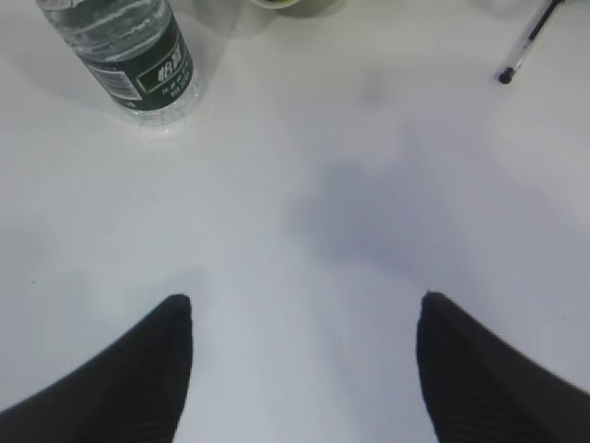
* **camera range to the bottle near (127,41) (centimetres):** 23.1
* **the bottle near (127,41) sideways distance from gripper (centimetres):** left 8.8
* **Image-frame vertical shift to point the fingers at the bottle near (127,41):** up
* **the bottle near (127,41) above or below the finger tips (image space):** above
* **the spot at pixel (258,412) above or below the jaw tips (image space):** below
